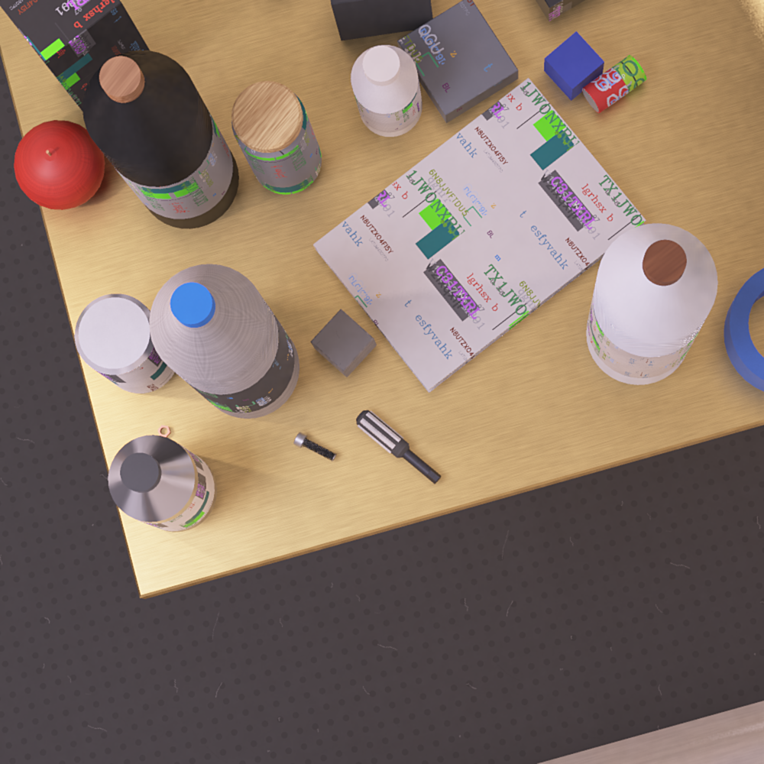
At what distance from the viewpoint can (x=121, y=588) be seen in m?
2.600

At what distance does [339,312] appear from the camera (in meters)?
1.701

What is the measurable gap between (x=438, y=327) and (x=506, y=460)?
126mm

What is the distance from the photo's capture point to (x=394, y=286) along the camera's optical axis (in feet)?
5.651

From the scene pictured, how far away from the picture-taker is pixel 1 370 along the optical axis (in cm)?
265.0

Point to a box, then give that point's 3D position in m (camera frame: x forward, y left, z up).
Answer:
[458, 59], at (1.736, -0.066, 0.276)

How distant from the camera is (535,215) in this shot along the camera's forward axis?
67.83 inches

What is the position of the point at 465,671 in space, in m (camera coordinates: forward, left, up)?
(2.557, -0.105, -0.365)

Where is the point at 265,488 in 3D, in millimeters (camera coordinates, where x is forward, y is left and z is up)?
(1723, 99, -90)

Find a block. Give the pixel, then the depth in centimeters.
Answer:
[344, 343], 169.7 centimeters

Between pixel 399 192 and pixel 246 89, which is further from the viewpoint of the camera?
pixel 399 192

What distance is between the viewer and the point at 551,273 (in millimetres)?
1715

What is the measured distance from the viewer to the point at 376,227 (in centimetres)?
173.0

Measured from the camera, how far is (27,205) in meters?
2.679

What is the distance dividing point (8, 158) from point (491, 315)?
1165 millimetres

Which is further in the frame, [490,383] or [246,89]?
[490,383]

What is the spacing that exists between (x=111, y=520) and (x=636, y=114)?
43.80 inches

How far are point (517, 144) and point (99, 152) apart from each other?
1.169 ft
